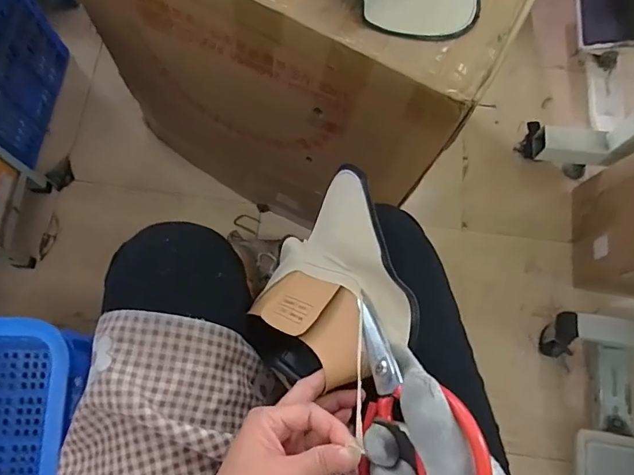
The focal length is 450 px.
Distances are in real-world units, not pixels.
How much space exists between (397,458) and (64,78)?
121.5cm

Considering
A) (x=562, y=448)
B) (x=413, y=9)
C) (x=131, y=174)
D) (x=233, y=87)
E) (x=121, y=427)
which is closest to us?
(x=121, y=427)

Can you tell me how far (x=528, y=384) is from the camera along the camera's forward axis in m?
1.039

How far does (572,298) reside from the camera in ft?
3.563

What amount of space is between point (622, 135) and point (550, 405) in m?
0.607

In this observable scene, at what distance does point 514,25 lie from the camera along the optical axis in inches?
21.16

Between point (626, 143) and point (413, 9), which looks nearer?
point (413, 9)

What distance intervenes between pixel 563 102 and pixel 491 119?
0.244 meters

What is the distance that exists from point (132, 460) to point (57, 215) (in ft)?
2.927

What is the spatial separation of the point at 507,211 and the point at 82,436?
41.46 inches

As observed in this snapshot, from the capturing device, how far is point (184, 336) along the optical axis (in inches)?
14.69

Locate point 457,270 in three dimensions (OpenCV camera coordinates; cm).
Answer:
(32.8, 7.8, 107.9)

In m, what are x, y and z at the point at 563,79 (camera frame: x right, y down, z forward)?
(0.668, -0.430, 1.265)

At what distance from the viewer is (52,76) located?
1.094 m

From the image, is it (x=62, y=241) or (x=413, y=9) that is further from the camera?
(x=62, y=241)

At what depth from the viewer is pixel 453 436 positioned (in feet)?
0.935

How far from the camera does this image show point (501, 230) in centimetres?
113.0

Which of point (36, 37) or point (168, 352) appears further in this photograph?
point (36, 37)

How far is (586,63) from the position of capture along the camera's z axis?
1.233 meters

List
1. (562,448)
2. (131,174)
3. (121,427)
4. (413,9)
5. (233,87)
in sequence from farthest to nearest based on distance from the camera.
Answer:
(131,174), (562,448), (233,87), (413,9), (121,427)

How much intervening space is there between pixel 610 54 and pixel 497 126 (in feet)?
1.076

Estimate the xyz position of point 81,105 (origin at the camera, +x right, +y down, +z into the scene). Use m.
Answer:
(-0.599, -0.336, 1.125)

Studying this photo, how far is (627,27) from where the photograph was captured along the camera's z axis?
115.4cm
